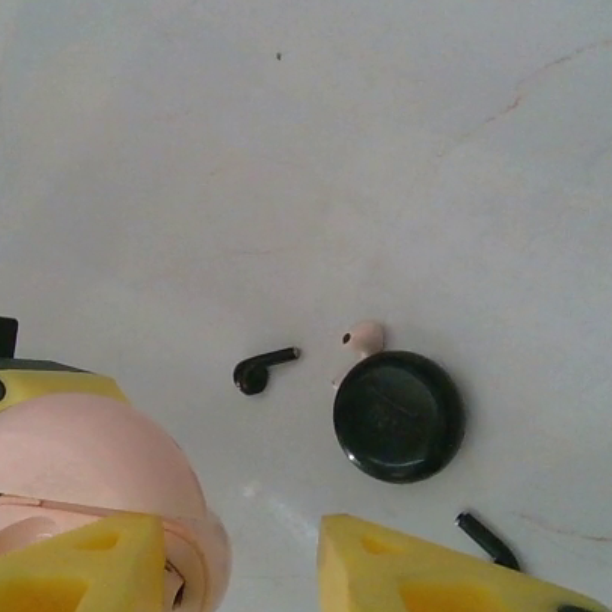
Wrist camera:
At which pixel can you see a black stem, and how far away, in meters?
(486, 537), 0.207 meters

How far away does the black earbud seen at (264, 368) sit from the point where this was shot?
0.270 meters

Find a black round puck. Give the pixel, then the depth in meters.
(400, 413), 0.214 meters

